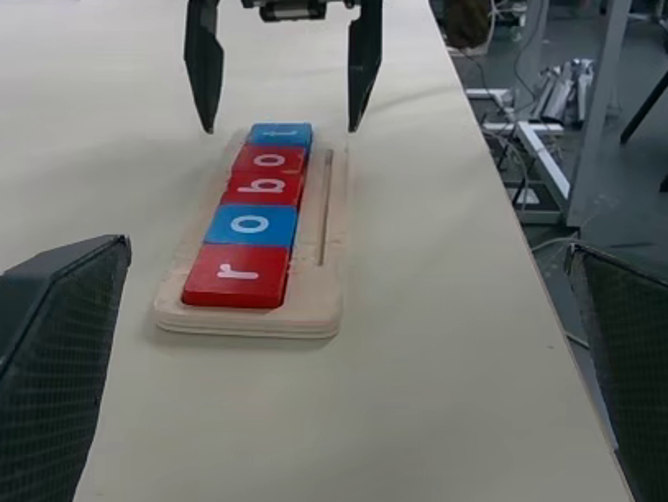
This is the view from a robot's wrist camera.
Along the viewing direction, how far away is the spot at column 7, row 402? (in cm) The depth is 5.9 centimetres.
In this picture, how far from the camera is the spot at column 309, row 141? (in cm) 29.5 centimetres, roughly.
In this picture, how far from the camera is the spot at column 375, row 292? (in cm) 21.5 centimetres or so.
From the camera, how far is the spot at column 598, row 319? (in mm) Roughly 95 millimetres from the viewpoint.
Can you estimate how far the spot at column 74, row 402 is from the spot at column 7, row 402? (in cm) That's roughly 1.8 centimetres.
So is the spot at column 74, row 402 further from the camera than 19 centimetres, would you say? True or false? false
